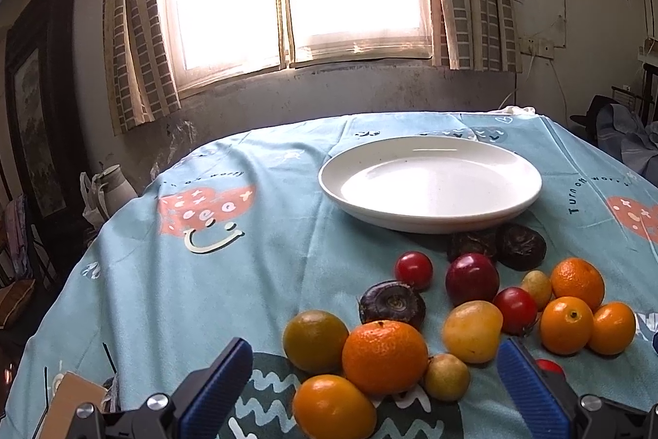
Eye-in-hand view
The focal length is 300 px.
Tell me the width of the orange fruit at pixel (386, 354) in the real world. Answer in cm. Answer in a sentence. The orange fruit at pixel (386, 354) measures 4.5 cm across.
Estimate the camera's range to the large dark-red fruit at pixel (472, 277). Answer in cm. Answer in a sentence. The large dark-red fruit at pixel (472, 277) is at a depth of 19.1 cm.
